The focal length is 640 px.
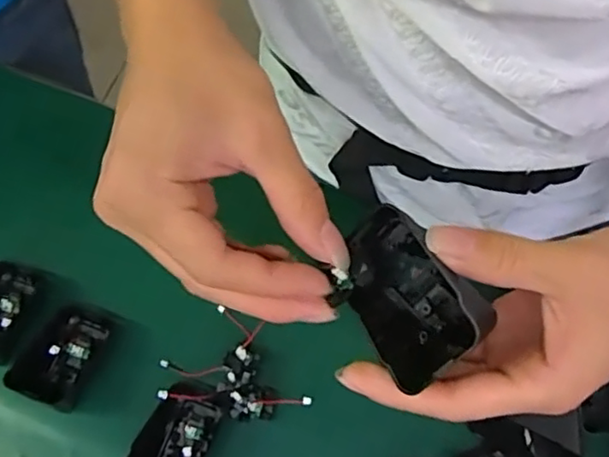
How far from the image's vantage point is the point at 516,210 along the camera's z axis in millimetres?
402

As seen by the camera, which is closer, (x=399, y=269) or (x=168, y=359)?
(x=399, y=269)

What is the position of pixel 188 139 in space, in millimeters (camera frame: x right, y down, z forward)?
(-42, -32, 237)

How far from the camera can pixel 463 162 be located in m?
0.332

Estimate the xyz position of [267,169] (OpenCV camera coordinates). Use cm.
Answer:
(-1.4, -2.3, 24.6)

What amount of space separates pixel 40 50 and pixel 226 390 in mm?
372

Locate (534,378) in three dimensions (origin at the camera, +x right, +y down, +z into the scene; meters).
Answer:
(0.088, 0.058, 0.240)

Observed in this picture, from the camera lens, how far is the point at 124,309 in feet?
1.535

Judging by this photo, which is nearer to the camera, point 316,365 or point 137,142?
point 137,142

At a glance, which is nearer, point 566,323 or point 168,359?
point 566,323

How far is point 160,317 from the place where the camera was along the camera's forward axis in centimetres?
46.7

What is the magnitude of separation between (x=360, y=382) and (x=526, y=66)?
15.4 cm

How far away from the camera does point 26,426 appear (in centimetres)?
44.0

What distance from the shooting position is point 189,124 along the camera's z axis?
0.239 m

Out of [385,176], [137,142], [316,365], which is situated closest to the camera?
[137,142]

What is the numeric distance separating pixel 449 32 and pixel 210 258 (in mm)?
138

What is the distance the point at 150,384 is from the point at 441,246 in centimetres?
28.1

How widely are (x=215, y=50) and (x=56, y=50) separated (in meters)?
0.430

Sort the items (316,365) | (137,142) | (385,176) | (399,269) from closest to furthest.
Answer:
(137,142) → (399,269) → (385,176) → (316,365)

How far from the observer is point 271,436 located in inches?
16.93

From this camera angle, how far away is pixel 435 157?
33.7cm

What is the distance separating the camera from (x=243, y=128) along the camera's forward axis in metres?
0.243

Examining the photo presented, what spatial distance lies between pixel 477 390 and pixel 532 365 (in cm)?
2.4
